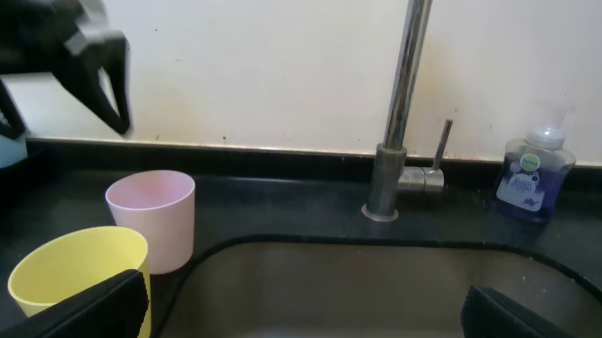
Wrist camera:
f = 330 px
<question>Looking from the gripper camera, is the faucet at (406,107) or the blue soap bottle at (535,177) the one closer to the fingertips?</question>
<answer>the faucet</answer>
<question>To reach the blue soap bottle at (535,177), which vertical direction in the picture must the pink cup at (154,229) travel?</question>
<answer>up</answer>
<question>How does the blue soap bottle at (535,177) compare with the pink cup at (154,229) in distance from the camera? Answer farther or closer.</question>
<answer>farther</answer>
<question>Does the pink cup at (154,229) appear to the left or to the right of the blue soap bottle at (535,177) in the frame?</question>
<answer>left</answer>
